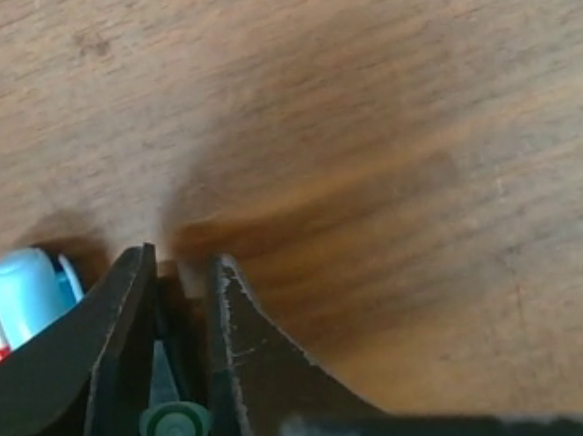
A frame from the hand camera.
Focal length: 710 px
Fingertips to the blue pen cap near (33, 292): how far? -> 1.2 in
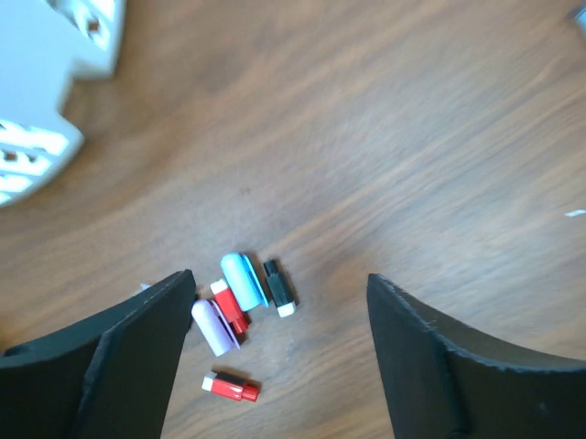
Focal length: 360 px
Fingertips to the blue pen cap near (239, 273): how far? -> 4.1 in
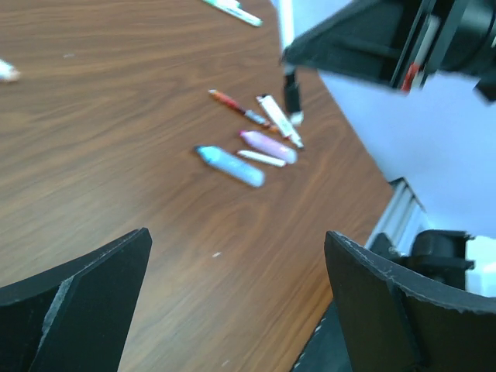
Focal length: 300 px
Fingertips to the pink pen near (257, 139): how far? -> 11.9 in
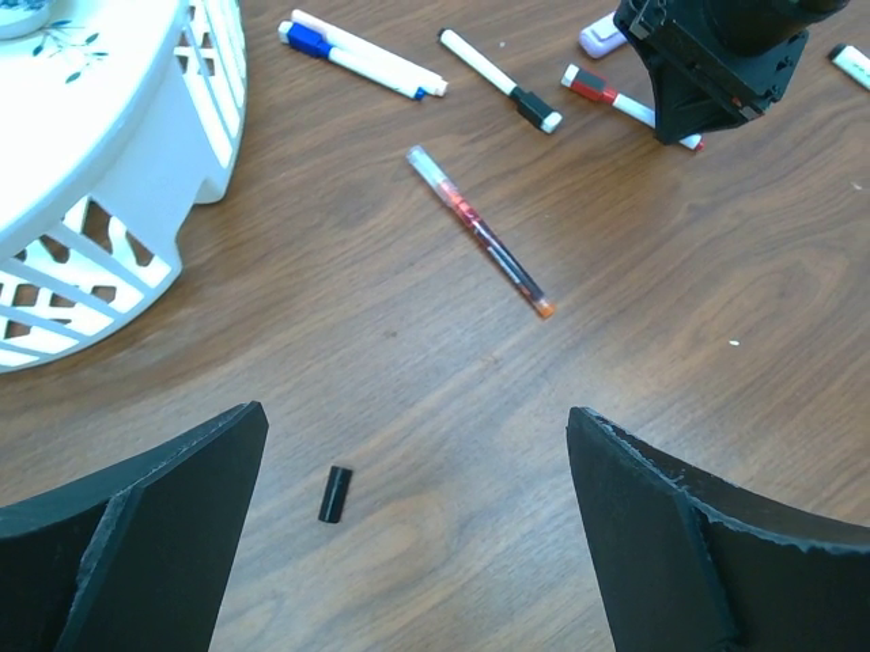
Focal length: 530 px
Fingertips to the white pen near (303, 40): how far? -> 12.9 in
